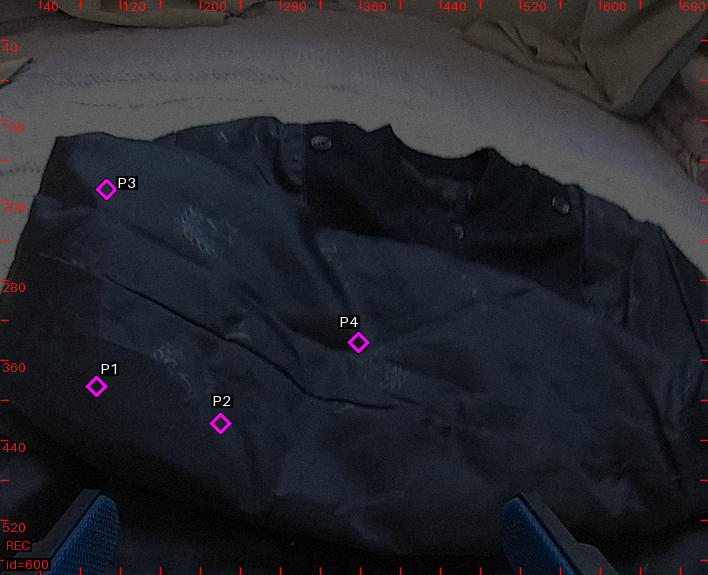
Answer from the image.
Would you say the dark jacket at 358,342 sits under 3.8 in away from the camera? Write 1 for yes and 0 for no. 0
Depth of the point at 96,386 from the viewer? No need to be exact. ~6 in.
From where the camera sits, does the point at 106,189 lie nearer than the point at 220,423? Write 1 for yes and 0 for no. 0
